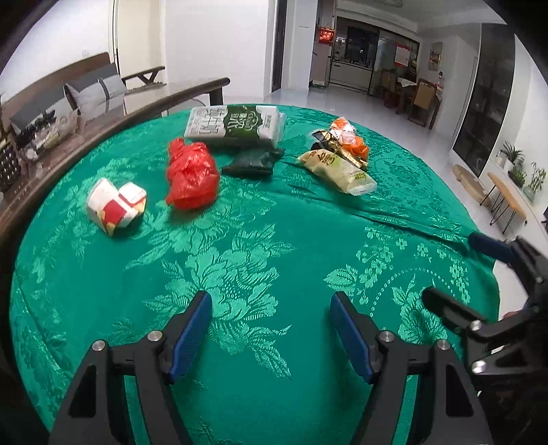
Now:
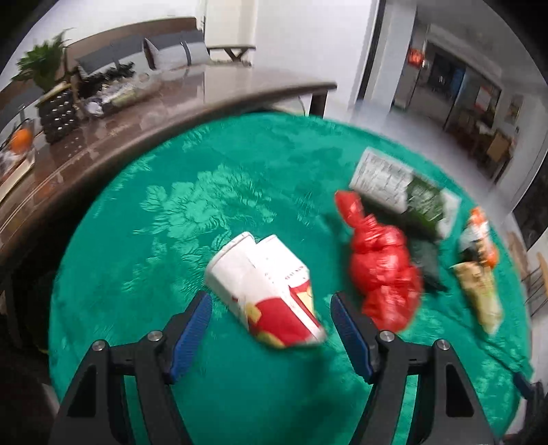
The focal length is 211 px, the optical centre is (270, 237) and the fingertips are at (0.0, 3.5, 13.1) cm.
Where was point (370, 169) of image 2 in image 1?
[196, 119]
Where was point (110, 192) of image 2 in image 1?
[46, 201]
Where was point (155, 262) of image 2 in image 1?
[68, 221]
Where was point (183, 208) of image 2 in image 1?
[86, 190]
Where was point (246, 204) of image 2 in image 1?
[121, 175]
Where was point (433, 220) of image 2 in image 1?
[253, 128]
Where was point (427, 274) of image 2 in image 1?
[246, 166]
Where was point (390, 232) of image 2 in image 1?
[193, 144]
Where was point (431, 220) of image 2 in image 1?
[250, 130]
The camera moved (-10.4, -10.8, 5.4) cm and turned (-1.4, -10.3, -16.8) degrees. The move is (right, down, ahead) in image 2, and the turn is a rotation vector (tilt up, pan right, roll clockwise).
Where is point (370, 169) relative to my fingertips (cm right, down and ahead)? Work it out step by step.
In image 1: (196, 119)
Lens distortion: too large to triangulate
Estimated depth ≈ 18.3 cm
Right of the camera ≈ 9.9 cm
Down from the camera ≈ -6.7 cm
From the fingertips = (right, down, depth) − fingertips = (9.9, -6.7, 18.3) − (0.0, 3.5, 13.1) = (9.9, -10.2, 5.2) cm
Between the fingers? no
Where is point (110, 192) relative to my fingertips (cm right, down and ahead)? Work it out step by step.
In image 1: (46, 201)
Lens distortion: too large to triangulate
Estimated depth ≈ 19.0 cm
Right of the camera ≈ -18.8 cm
Down from the camera ≈ -5.3 cm
From the fingertips = (right, down, depth) − fingertips = (-18.8, -5.3, 19.0) − (0.0, 3.5, 13.1) = (-18.8, -8.8, 5.9) cm
Between the fingers? no
